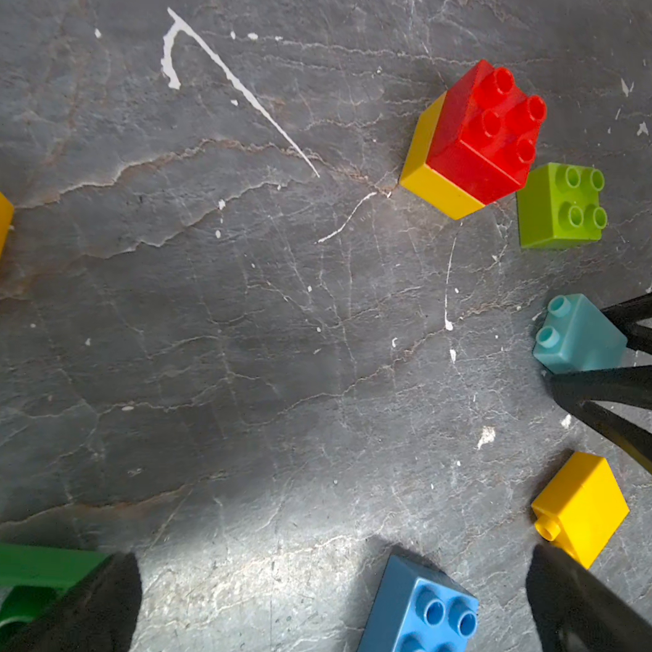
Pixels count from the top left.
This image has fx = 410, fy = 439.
Suppose a toy car drives from the green brick @ [561, 213] straight to the photo's left side. Does it have to cross the middle of the photo? -> Yes
If you covered the half of the photo that does show the green brick @ [561, 213], which half would stay visible, right or left? -> Left
